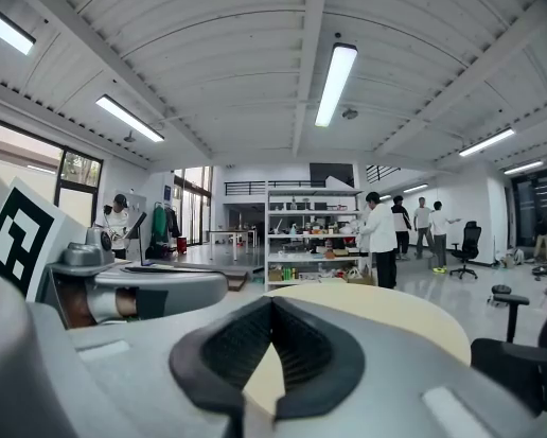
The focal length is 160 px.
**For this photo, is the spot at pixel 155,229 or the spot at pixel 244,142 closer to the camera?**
The spot at pixel 244,142

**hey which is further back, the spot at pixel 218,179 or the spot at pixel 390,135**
The spot at pixel 218,179

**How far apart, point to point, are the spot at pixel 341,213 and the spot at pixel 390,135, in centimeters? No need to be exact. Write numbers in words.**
One hundred eighty-five centimetres

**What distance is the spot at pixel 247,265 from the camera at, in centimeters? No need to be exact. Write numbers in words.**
Three hundred fifty-six centimetres

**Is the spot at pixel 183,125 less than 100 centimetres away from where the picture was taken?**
Nope

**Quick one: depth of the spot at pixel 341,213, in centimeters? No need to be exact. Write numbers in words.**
Two hundred eighty-three centimetres

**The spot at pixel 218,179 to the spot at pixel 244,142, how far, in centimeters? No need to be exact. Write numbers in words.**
Three hundred twenty centimetres

